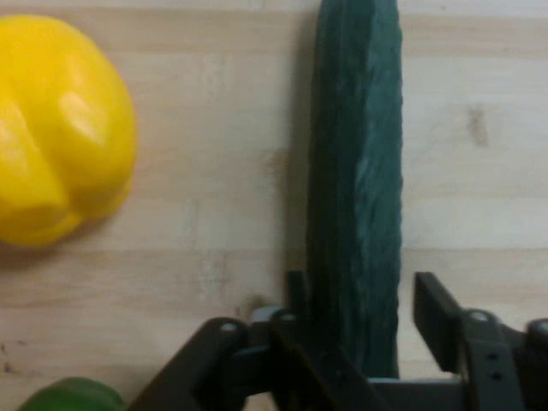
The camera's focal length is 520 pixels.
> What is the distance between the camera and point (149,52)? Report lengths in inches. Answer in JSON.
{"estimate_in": 9.6}
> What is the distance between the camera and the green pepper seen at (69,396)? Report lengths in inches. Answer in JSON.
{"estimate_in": 6.7}
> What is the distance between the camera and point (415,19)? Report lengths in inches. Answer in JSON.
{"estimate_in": 10.1}
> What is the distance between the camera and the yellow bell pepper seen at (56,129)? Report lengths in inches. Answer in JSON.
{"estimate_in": 6.6}
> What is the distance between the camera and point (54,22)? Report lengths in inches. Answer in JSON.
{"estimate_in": 7.2}
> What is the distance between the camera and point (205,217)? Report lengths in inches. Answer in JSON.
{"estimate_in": 9.0}
